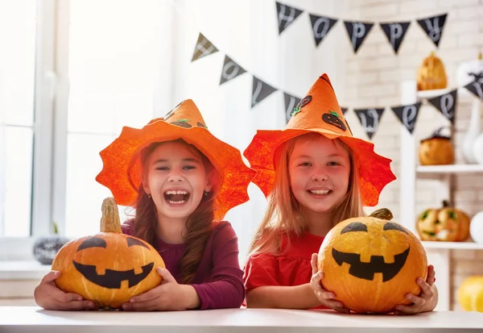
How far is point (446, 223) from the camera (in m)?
3.867
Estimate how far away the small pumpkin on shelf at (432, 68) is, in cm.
396.1
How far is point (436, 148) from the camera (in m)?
3.947
